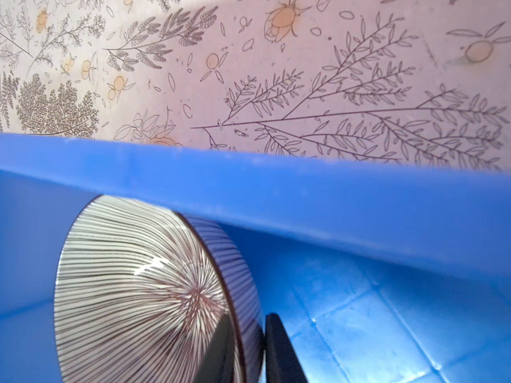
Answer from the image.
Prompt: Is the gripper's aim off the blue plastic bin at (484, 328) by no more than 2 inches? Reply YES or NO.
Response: NO

